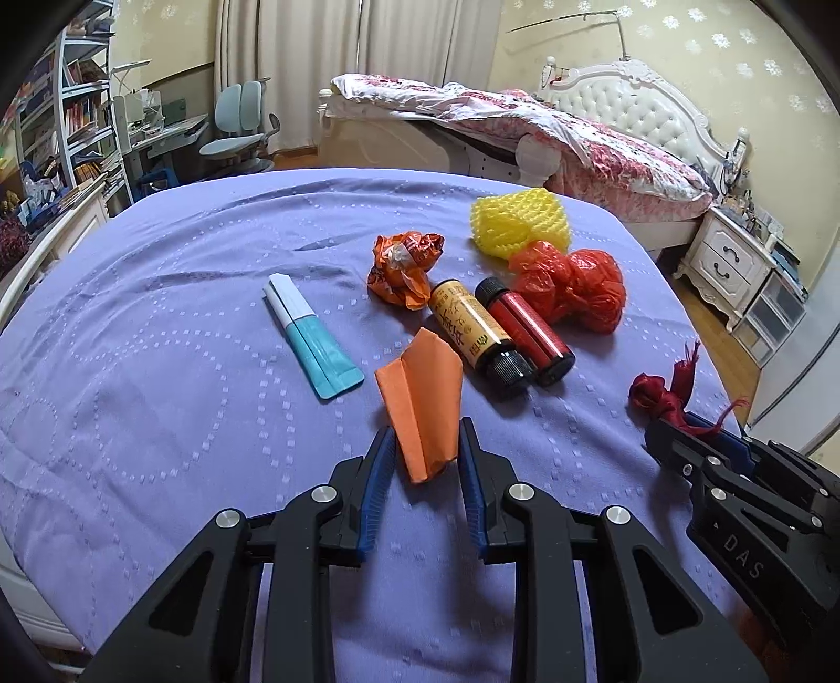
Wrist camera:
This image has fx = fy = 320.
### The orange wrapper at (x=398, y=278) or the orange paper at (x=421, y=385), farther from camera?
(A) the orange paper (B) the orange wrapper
(B) the orange wrapper

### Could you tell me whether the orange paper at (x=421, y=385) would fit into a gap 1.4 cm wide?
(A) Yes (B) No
(B) No

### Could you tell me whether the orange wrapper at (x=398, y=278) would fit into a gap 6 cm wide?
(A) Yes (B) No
(A) Yes

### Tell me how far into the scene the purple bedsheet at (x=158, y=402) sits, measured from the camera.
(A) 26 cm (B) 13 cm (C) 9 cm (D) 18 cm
(B) 13 cm

